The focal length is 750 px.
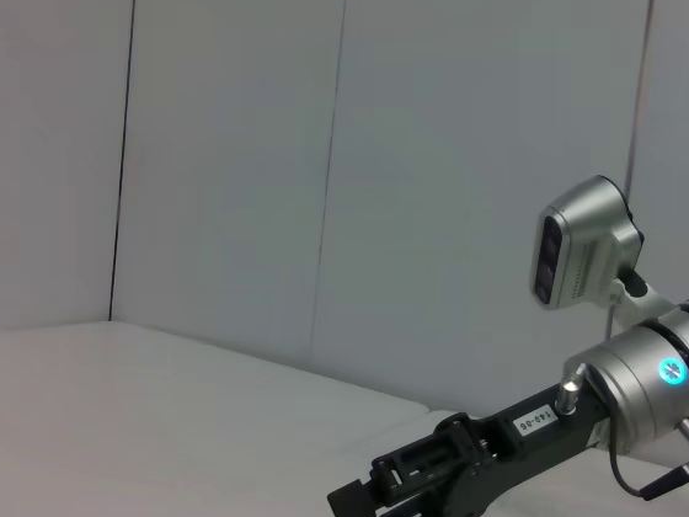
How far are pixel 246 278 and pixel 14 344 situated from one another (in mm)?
326

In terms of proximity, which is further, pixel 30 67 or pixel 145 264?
pixel 145 264

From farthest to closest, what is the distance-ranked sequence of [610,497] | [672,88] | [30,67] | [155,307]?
[155,307] → [30,67] → [672,88] → [610,497]

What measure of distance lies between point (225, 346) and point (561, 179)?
54.9 cm

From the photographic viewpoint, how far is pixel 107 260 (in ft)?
4.016

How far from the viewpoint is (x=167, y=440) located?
708mm

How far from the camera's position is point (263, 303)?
42.91 inches

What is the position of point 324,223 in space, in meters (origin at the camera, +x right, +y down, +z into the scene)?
(-0.028, -0.048, 1.030)

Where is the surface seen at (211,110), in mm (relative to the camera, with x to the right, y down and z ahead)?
(-201, -224, 1126)

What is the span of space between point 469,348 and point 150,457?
42.5 cm

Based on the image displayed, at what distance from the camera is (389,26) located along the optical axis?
0.969 meters

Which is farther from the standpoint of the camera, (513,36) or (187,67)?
(187,67)

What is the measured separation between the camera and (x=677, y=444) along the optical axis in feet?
2.667

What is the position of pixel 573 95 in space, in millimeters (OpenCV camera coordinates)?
(258, -184, 854)

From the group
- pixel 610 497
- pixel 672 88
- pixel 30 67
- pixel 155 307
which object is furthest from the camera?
pixel 155 307

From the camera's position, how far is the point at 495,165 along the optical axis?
0.903m

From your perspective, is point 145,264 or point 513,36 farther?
point 145,264

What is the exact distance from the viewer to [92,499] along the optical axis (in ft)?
1.847

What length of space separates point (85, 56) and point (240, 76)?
0.810 ft

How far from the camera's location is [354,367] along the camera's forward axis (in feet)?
3.330

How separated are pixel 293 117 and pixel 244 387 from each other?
1.253ft

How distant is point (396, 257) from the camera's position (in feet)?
3.199

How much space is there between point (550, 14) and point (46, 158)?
723 millimetres
